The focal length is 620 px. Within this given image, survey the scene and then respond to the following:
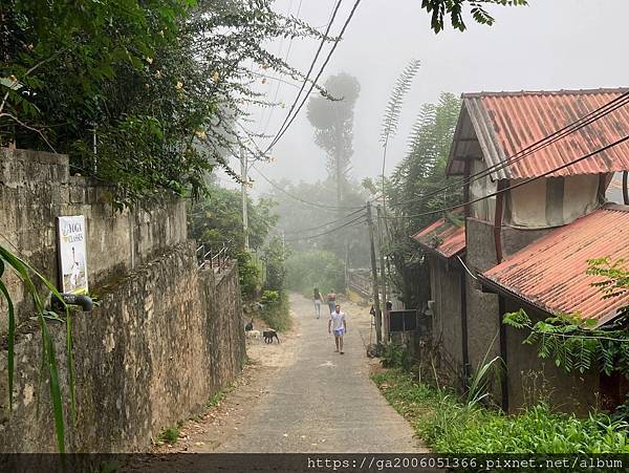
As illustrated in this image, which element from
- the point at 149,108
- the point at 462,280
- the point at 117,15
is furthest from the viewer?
the point at 462,280

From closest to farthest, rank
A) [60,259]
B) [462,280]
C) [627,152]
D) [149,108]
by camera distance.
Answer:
[60,259]
[149,108]
[627,152]
[462,280]

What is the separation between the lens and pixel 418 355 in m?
19.0

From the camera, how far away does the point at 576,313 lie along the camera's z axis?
6.98 meters

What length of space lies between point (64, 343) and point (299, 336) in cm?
2144

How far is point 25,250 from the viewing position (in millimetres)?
4953

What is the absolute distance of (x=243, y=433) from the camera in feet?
29.3

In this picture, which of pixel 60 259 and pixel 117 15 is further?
pixel 60 259

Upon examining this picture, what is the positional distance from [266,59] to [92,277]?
642cm

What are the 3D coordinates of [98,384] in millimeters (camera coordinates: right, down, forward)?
(-2042, 1395, 5848)

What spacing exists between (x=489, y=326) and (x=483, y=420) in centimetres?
432

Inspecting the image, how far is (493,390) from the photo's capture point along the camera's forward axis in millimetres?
11617

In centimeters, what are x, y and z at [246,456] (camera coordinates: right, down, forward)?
(-78, 255, 717)

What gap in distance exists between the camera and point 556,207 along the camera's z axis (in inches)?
446

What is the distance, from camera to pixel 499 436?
5766 mm

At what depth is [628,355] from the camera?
6.14m

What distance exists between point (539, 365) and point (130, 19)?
7152 millimetres

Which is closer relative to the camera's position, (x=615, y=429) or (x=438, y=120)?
(x=615, y=429)

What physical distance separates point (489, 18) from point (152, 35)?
127 inches

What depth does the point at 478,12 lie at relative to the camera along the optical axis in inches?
148

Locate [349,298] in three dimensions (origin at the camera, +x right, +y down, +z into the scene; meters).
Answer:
(2.37, 4.18, 41.84)

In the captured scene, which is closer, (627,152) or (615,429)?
(615,429)

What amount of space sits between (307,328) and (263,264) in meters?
3.75
